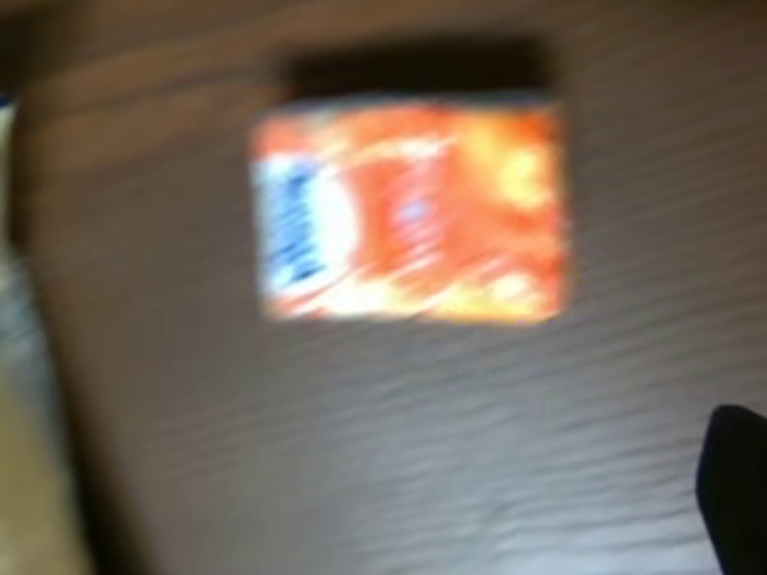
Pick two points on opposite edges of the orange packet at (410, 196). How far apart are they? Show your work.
Real span: about 5.1 cm
Endpoints: (410, 101), (410, 315)
Apparent span = 315 - 101 = 214 px
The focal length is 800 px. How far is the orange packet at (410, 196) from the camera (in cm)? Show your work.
Depth = focal length * real span / apparent span = 800 * 5.1 / 214 = 19.1 cm
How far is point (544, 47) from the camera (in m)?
0.203
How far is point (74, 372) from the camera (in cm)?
25.4
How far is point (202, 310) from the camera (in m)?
0.239
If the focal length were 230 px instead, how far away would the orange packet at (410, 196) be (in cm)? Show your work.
Depth = focal length * real span / apparent span = 230 * 5.1 / 214 = 5.5 cm
